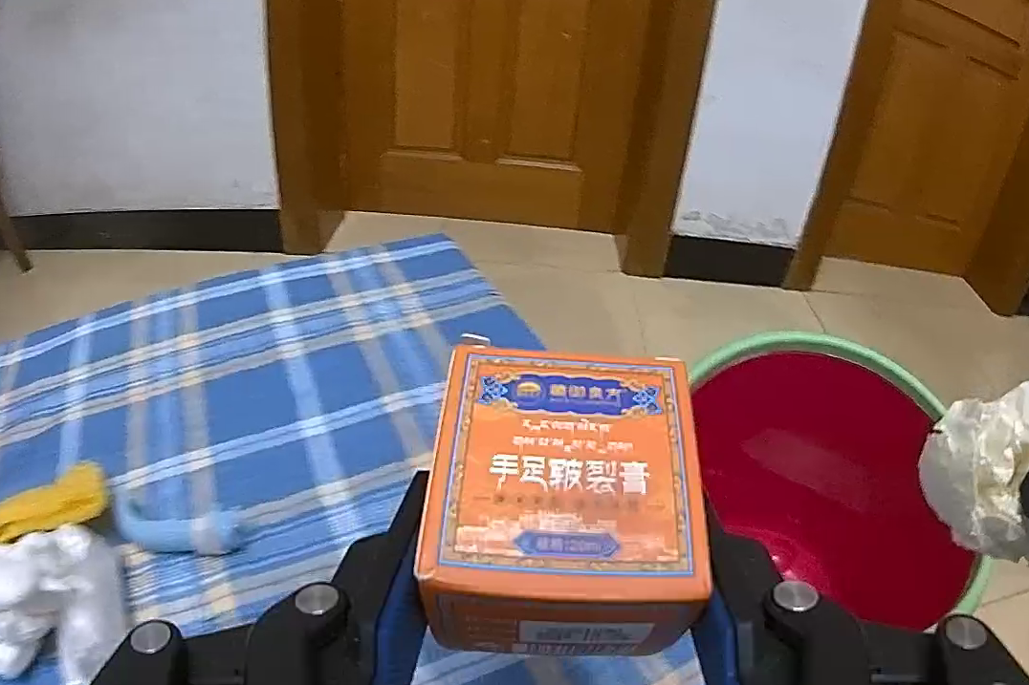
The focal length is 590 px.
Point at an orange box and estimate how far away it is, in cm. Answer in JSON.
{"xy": [562, 516], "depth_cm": 8.2}
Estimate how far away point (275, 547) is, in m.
0.225
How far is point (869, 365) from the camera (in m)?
0.384
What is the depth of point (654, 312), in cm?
137.4
